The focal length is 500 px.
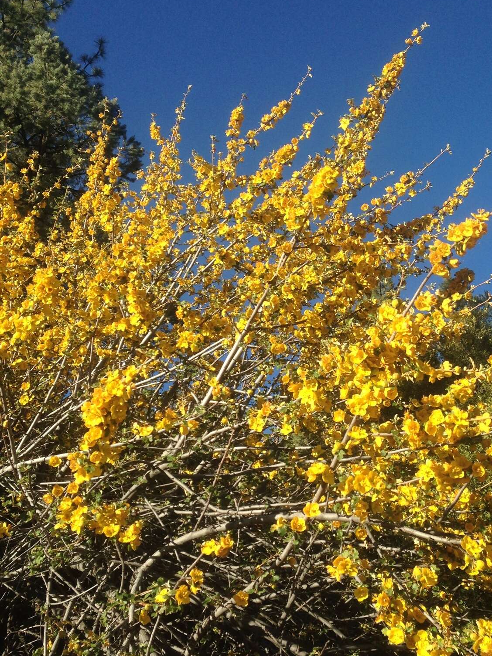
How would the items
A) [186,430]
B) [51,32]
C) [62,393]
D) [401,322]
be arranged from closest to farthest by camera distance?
[401,322]
[186,430]
[62,393]
[51,32]

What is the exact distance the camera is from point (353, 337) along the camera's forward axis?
2.78 metres

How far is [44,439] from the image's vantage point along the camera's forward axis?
3.48m

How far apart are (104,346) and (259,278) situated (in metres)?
1.36

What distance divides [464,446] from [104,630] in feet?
7.38

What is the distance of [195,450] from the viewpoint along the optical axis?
267 cm

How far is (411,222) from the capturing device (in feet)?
10.5

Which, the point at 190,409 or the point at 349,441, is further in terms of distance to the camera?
the point at 190,409

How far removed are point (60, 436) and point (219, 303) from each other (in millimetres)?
1586

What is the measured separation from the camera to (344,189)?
3.34 meters

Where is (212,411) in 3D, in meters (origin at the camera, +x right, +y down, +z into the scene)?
(-0.19, 0.47, 2.82)

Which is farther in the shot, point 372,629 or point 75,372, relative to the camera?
point 75,372

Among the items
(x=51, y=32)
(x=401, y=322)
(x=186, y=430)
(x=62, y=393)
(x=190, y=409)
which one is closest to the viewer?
(x=401, y=322)

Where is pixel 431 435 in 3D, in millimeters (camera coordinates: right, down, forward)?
(734, 427, 1921)

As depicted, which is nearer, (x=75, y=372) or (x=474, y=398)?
(x=75, y=372)

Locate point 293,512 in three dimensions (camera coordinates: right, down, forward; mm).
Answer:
(231, 885, 2363)

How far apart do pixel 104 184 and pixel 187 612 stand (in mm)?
3662

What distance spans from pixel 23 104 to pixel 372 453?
12272mm

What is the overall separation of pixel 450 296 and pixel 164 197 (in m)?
3.31

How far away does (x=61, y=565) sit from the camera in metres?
2.78

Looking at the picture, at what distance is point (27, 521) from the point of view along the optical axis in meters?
2.97

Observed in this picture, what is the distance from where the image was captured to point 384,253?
300 centimetres

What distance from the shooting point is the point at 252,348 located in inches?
134
